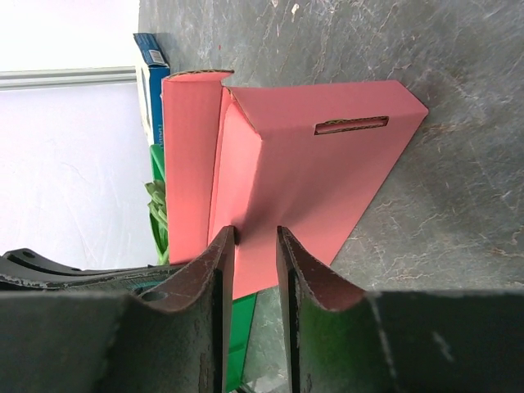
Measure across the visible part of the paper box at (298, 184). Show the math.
Physical span ≈ 10.7 cm
Edges: (166, 184), (381, 184)
Apparent span = 381 - 166 = 215 px
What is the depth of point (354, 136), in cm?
12.3
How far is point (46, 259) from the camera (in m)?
0.212
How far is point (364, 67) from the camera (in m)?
0.160
